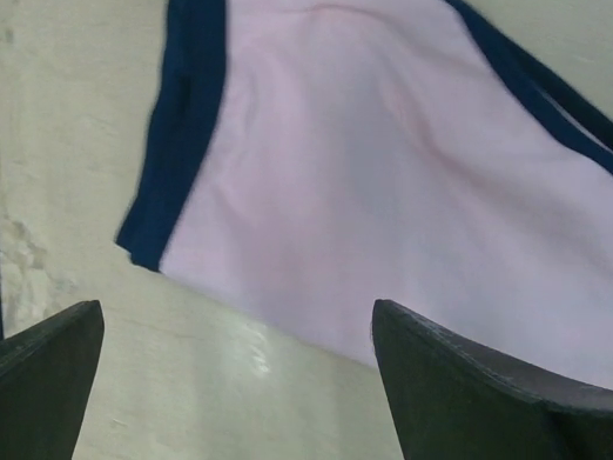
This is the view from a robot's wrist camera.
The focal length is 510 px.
Prompt: Range to the pink fabric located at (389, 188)?
[1] 20.2 cm
[2] 50.4 cm
[3] 32.0 cm
Response: 1

Prompt: how much left or right till im lined up with the pink fabric
[1] 6.2 cm left
[2] 6.2 cm right
Response: 2

